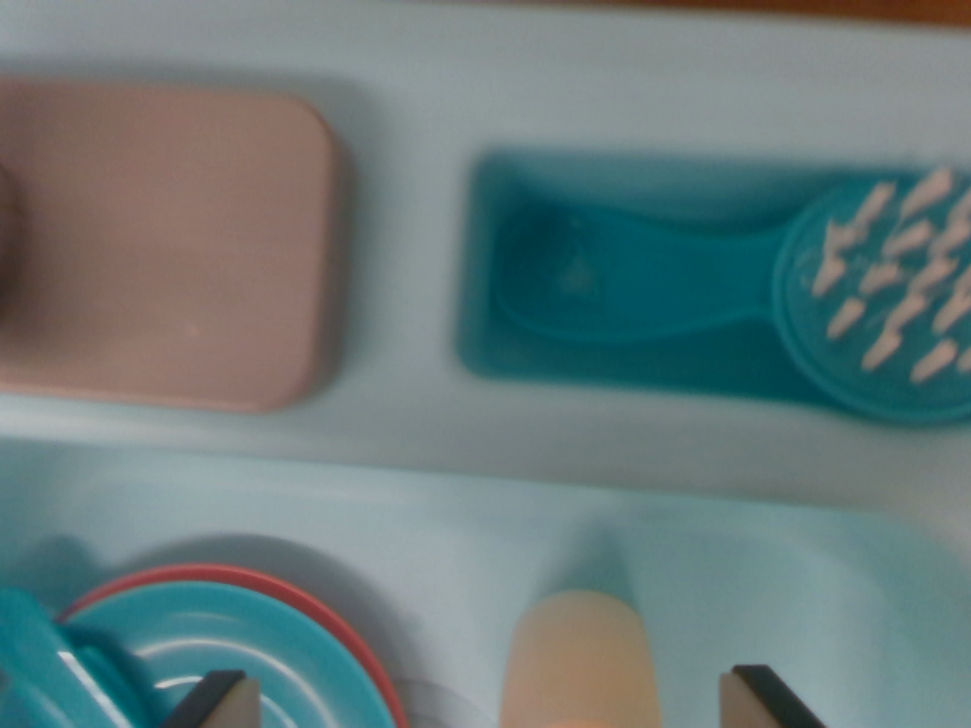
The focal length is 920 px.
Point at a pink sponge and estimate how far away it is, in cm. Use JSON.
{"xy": [160, 243], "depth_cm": 14.0}
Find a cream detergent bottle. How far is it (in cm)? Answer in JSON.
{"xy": [581, 660], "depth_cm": 16.1}
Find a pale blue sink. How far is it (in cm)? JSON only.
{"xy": [455, 440], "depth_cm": 15.2}
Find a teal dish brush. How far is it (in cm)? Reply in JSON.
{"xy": [729, 288], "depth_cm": 16.4}
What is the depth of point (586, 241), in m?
0.188
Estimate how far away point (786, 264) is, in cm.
14.8
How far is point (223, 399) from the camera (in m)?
0.140
